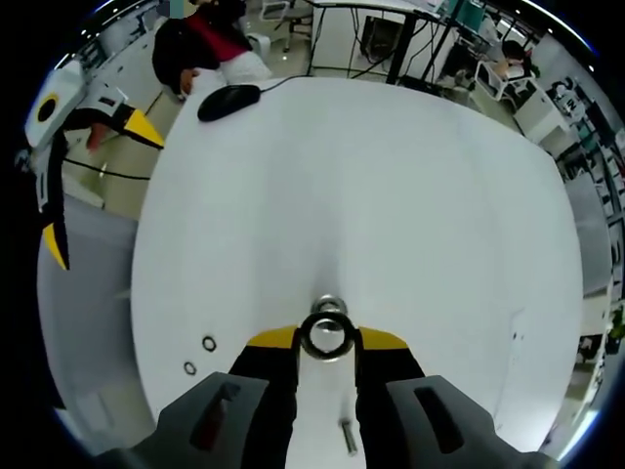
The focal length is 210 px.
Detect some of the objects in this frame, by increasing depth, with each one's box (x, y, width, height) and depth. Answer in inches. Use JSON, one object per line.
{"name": "small black ring", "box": [202, 336, 15, 17], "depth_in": 7.4}
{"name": "black computer mouse", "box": [197, 85, 64, 37], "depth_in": 9.8}

